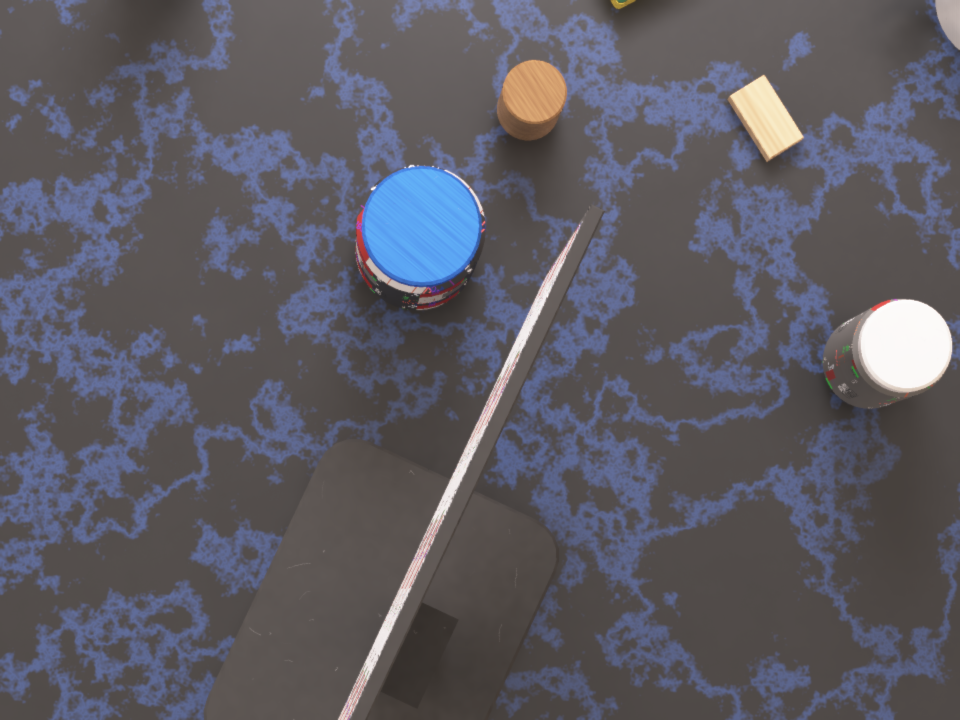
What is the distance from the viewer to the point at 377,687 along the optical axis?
1593mm

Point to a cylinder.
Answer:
(531, 100)

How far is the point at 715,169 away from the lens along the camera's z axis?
2.055 metres

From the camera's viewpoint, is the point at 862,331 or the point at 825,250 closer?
the point at 862,331

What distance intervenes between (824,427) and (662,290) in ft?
0.458

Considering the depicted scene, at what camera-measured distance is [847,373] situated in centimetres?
196.1

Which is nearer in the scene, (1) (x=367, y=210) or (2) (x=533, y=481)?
(1) (x=367, y=210)

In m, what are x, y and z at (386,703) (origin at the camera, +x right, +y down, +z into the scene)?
(-0.060, 0.222, 2.009)

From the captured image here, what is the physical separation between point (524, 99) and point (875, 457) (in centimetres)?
33.3

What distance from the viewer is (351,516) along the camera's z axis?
79.40 inches

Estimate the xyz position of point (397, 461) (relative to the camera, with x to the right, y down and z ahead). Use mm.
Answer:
(-54, 66, 2021)

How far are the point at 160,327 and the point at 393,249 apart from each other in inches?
8.14

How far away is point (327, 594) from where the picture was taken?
2.012 metres

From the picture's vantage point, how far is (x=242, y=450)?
2.027 metres

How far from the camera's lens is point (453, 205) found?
190.6 cm

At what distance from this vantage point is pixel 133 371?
2.028 meters

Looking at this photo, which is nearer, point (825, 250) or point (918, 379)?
point (918, 379)

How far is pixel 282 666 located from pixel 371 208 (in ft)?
1.032
